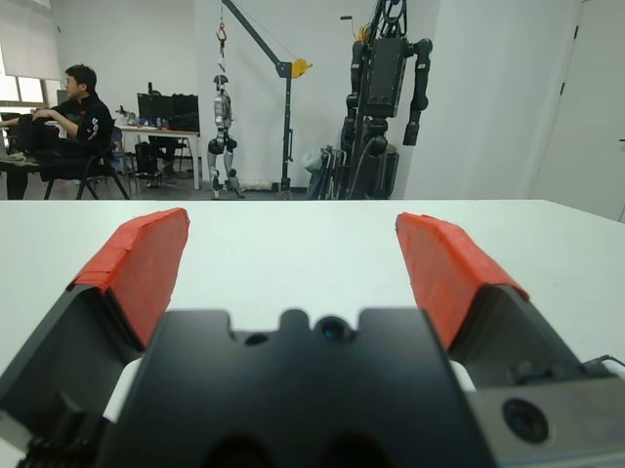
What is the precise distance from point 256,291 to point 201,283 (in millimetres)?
61

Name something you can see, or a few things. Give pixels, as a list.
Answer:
- seated person [59, 111]

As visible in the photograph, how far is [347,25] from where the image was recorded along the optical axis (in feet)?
8.72

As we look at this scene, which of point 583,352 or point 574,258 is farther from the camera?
point 574,258

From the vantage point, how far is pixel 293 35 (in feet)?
8.78

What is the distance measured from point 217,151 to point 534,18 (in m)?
2.55

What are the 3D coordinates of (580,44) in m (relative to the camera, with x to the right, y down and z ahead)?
(2.094, -1.470, 2.028)

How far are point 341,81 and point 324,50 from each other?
0.31 metres

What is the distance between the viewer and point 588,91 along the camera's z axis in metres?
2.01

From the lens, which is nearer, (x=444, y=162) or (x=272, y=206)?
(x=272, y=206)

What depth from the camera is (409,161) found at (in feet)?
7.94

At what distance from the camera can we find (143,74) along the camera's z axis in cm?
343.4

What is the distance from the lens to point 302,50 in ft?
8.93

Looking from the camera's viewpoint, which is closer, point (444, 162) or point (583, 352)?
point (583, 352)

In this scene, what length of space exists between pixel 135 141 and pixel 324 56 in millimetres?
2109

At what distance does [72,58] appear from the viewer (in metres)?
3.35

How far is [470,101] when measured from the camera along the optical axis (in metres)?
2.26

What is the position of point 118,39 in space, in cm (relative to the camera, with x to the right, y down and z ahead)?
(-198.9, -233.9, 328.8)
